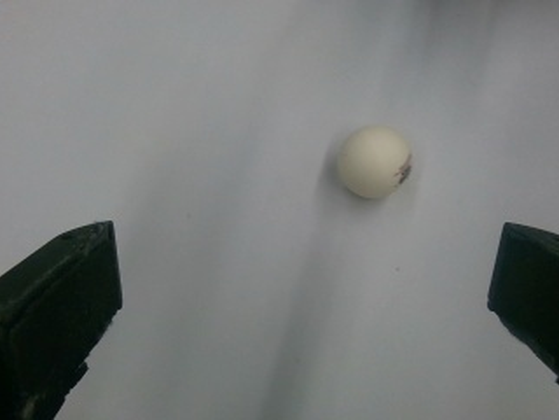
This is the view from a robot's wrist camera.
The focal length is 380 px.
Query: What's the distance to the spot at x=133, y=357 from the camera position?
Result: 214 millimeters.
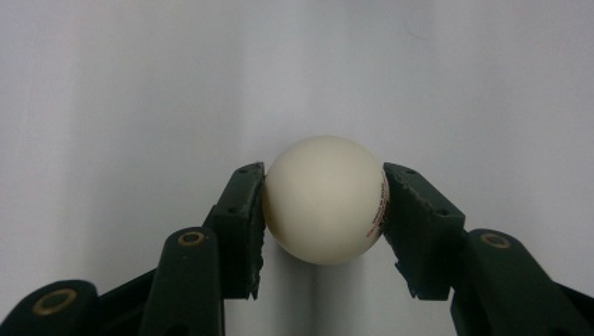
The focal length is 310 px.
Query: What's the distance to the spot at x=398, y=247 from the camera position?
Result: 84 millimeters.
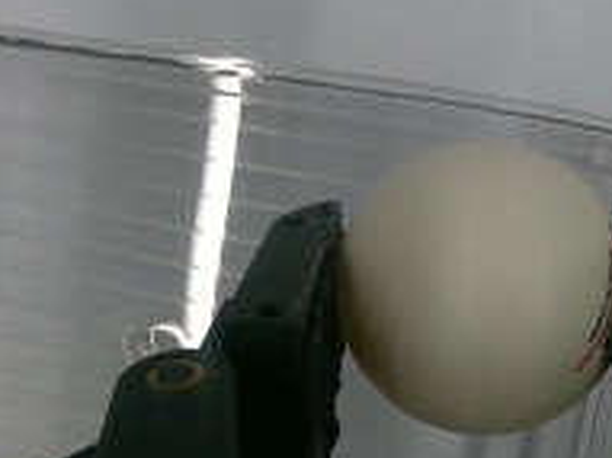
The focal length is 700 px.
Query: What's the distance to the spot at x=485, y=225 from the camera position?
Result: 75 millimeters.
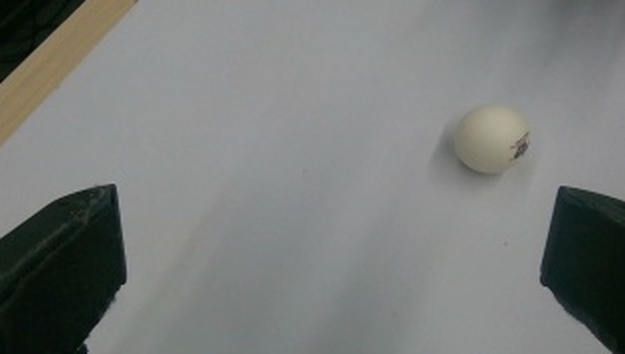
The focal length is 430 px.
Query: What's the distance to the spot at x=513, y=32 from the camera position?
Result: 327 millimeters.
